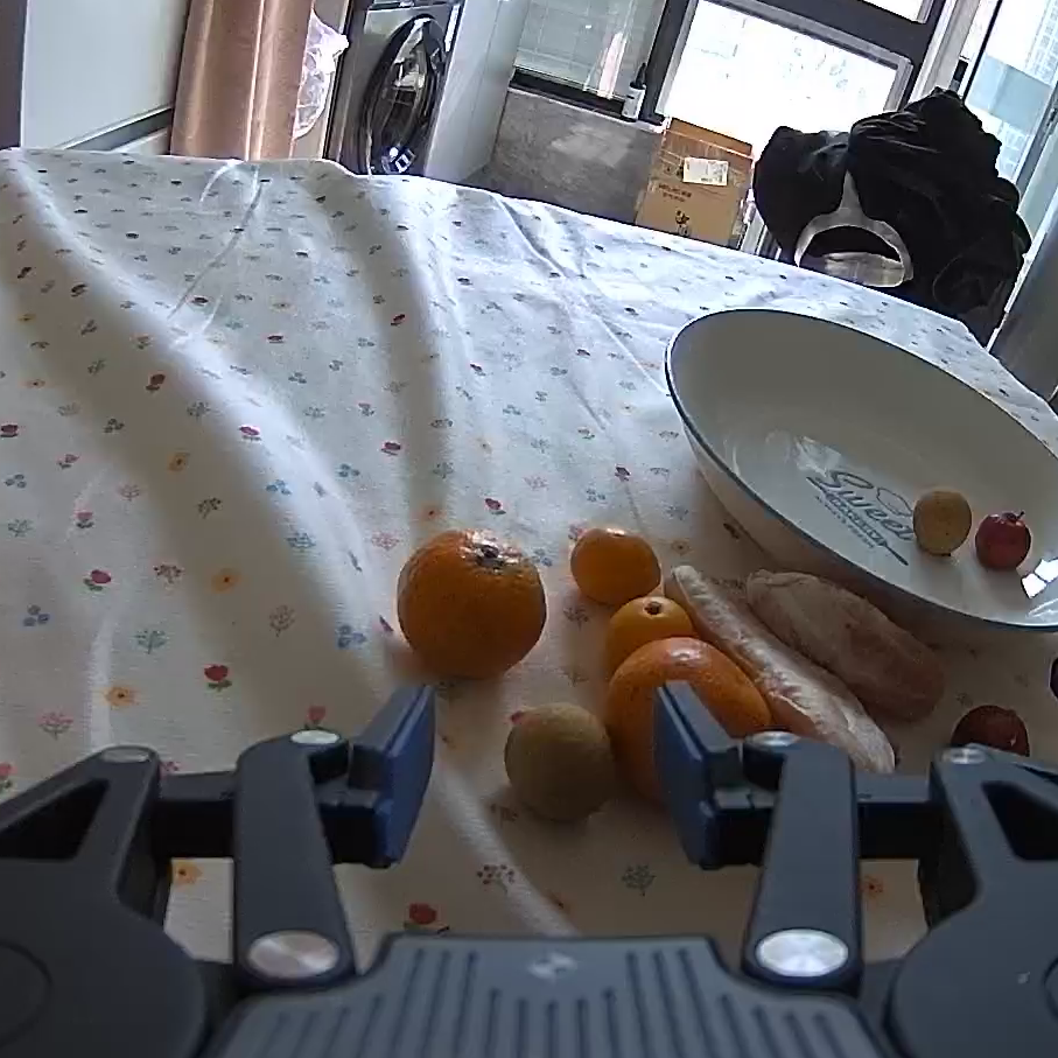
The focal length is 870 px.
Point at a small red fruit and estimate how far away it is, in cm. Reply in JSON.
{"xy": [1002, 540], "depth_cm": 32.6}
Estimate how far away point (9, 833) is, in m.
0.072
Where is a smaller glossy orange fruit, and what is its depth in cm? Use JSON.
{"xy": [614, 566], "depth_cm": 25.8}
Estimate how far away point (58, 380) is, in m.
0.282
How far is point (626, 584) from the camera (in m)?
0.258
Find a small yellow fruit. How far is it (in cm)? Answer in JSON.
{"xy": [561, 772], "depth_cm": 19.2}
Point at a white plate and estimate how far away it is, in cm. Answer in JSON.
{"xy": [814, 425], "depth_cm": 38.5}
